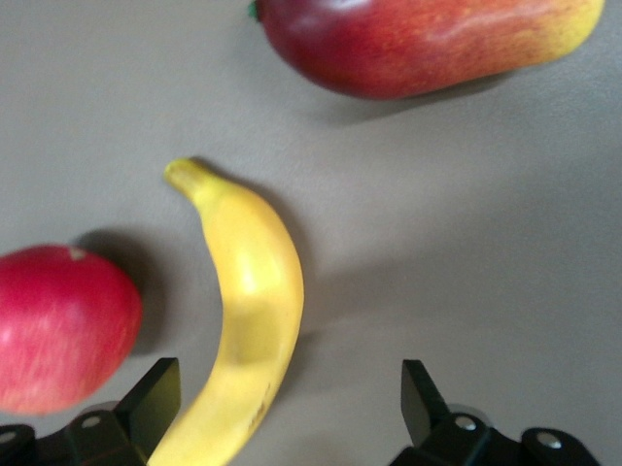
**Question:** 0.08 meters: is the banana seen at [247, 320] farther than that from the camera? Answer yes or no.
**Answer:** Yes.

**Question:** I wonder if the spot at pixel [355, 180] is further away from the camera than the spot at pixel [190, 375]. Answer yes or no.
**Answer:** No.

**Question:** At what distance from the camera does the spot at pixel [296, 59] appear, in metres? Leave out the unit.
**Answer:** 0.141

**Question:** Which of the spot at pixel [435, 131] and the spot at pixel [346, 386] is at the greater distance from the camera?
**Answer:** spot at pixel [346, 386]

